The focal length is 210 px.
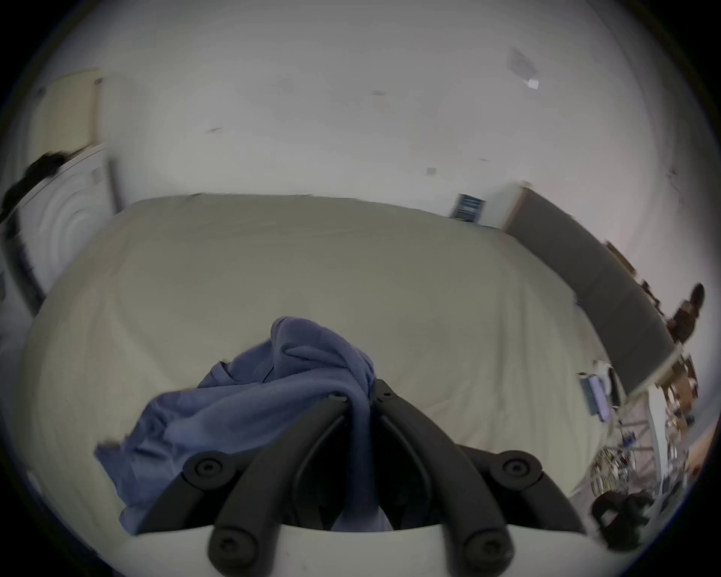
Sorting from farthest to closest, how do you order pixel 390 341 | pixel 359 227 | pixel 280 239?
pixel 359 227 > pixel 280 239 > pixel 390 341

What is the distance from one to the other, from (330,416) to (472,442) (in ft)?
1.124

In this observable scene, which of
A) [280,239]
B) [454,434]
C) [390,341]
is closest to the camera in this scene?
[454,434]

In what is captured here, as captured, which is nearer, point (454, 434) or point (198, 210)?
point (454, 434)

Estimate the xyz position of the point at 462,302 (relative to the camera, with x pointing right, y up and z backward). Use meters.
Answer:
(0.271, -0.035, -0.527)

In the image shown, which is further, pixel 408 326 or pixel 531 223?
pixel 531 223

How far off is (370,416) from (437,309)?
43.9cm

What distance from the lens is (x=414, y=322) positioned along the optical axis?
1.443ft

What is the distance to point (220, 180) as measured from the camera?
706mm

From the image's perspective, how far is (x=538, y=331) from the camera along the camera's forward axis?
0.507 metres

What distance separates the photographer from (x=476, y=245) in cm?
84.4

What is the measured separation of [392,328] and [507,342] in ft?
1.044

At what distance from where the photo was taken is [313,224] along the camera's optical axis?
668 millimetres

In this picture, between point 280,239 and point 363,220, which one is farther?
point 363,220

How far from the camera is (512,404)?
32.5 cm

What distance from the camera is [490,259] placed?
0.770m

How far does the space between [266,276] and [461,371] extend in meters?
0.451

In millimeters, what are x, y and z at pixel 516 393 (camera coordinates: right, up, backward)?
(336, -224, -346)

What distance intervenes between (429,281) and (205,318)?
1.756 ft

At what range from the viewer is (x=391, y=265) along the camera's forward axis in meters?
0.579

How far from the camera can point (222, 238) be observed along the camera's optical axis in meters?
0.506

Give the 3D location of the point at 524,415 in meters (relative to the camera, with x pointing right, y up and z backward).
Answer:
(0.343, -0.263, -0.308)

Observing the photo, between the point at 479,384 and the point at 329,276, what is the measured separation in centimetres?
40.0
